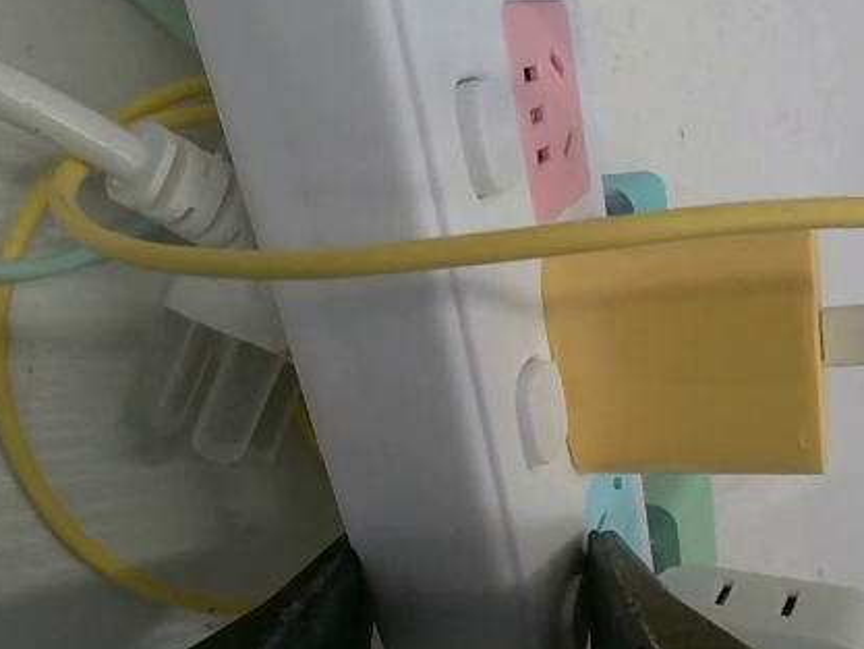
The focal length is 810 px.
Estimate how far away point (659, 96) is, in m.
0.246
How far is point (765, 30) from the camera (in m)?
0.294
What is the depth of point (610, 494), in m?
0.156
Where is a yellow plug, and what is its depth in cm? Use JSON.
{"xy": [688, 355], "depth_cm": 12.6}
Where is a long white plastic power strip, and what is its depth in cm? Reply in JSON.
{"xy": [342, 21], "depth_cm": 9.6}
